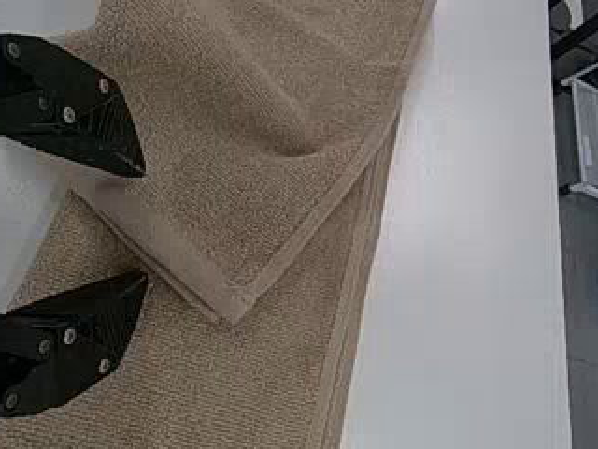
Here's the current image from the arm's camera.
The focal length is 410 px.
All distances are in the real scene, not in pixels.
- Please determine how far apart point (x=322, y=399) and point (x=430, y=352) are. Answer in a sentence.
- The Euclidean distance from point (x=322, y=399) to point (x=430, y=352) measures 8.4cm.
- What's farther from the viewpoint: point (x=204, y=376) or point (x=479, y=369)? Answer in a sentence.
- Ranking point (x=204, y=376) and point (x=479, y=369) by depth, the farther comes out as point (x=479, y=369).
- how far away is point (x=430, y=352) from the camera in this shot
Answer in a sentence.
- The distance between the lens and point (x=430, y=352) is 25.6cm.
- Checking: how far is point (x=251, y=343) from my camera right now? Answer in a sentence.
- In camera coordinates, point (x=251, y=343) has a depth of 20.7cm.
- Give an estimate of the distance between point (x=479, y=369) and point (x=270, y=315). Answer in a sentence.
- The actual distance between point (x=479, y=369) and point (x=270, y=315) is close to 15.0cm.
- Checking: how far is point (x=307, y=68) from my camera right now? Answer in a sentence.
- The z-distance from the camera to point (x=307, y=68) is 26.2cm.
